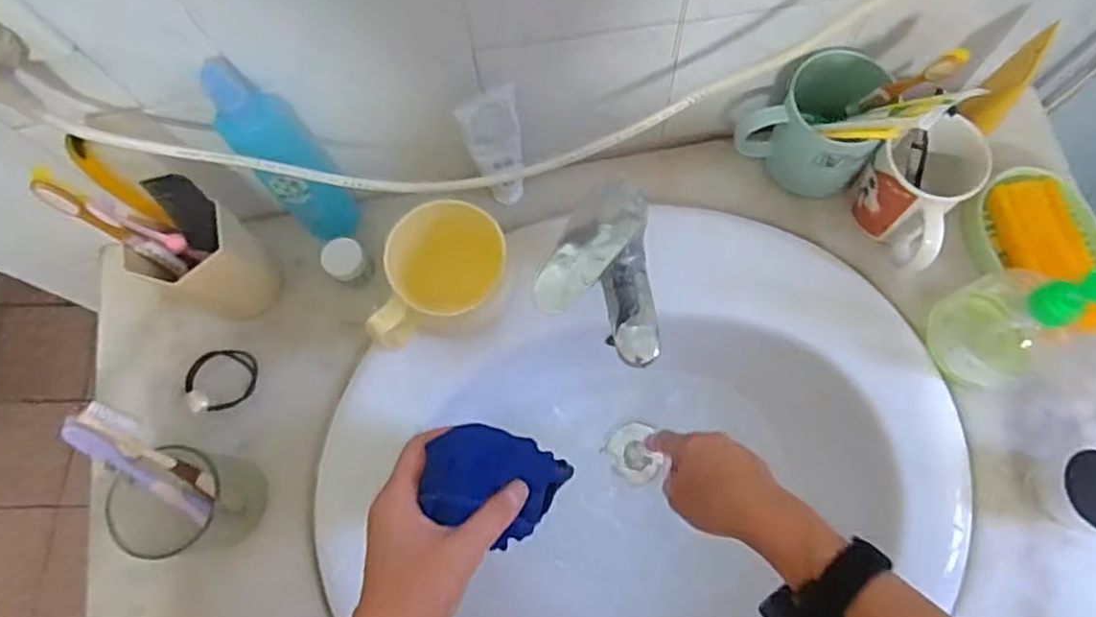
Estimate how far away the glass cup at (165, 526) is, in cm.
49.6
